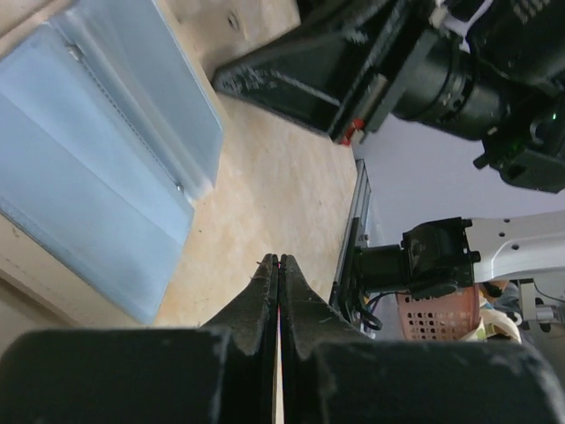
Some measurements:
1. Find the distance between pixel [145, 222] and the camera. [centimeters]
Its depth is about 16.2 centimeters.
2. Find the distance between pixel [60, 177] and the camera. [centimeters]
Its depth is about 12.9 centimeters.
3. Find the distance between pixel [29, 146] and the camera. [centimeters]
Its depth is about 12.1 centimeters.
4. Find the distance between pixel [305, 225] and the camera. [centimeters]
Its depth is about 37.6 centimeters.
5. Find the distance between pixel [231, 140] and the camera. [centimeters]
Its depth is about 25.6 centimeters.
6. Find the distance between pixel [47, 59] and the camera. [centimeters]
Its depth is about 13.1 centimeters.
